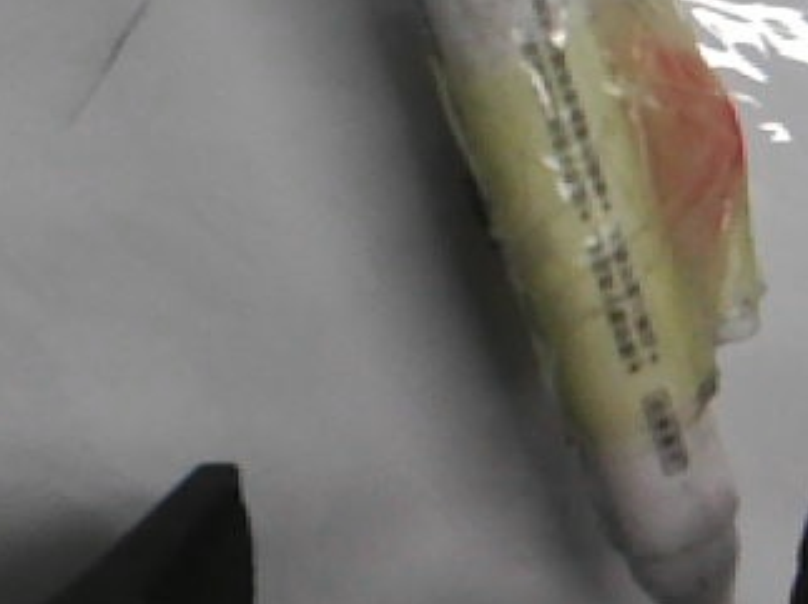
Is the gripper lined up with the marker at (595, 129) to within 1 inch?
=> nope
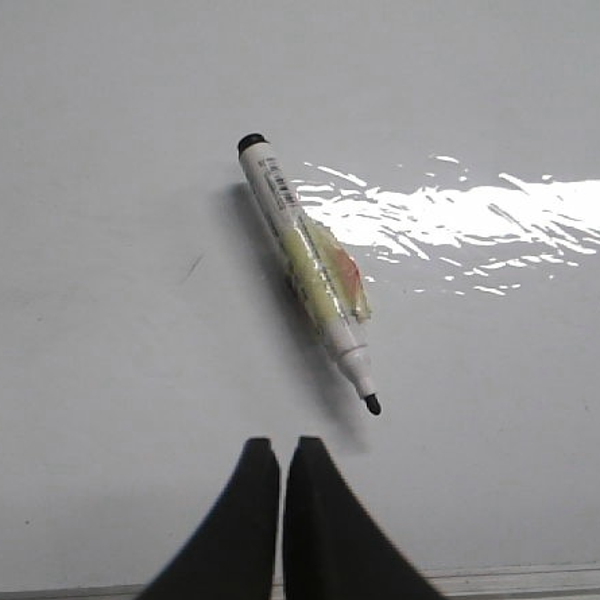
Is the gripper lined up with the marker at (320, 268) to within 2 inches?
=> yep
